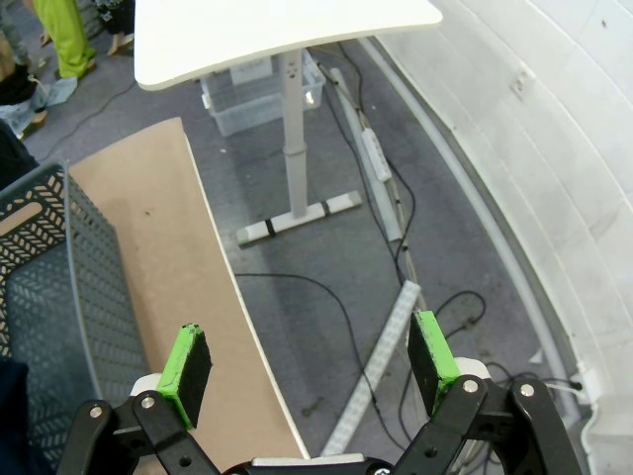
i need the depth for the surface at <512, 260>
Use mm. 1299
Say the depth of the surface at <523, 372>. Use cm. 114.6
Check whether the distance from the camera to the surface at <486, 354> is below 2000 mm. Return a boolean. True
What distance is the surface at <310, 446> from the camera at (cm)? 109.3
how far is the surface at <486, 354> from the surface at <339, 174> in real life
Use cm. 91.6
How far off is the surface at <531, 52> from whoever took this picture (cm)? 84.9
